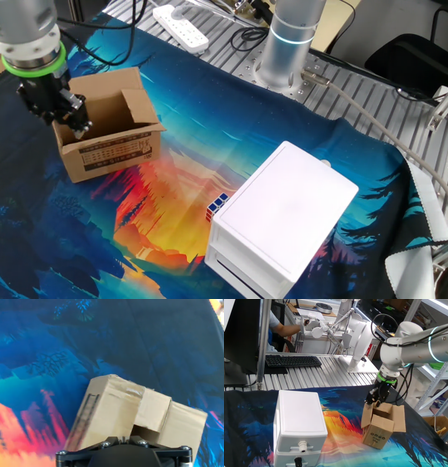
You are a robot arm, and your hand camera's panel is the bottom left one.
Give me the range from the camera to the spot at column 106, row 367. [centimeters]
44.3cm
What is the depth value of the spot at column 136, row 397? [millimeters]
304mm
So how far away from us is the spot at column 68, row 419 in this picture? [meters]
0.417m
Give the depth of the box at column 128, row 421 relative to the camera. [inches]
11.7in
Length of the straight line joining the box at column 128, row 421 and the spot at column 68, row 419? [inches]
6.4in
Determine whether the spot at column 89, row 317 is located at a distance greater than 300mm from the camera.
Yes
